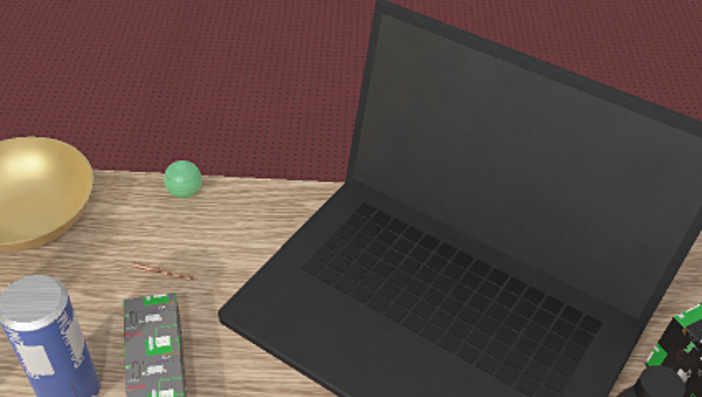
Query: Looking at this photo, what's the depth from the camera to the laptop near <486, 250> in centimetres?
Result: 78.9 cm.
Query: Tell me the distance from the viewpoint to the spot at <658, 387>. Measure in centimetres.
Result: 54.8 cm.
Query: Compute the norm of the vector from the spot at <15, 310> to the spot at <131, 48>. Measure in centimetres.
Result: 206.1 cm.
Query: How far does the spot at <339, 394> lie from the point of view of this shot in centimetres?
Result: 67.0 cm.
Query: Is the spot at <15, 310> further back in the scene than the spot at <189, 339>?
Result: Nope.
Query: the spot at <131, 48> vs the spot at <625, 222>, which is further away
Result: The spot at <131, 48>.
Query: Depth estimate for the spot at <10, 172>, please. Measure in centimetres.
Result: 82.9 cm.
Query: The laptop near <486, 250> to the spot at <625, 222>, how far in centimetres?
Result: 14.3 cm.
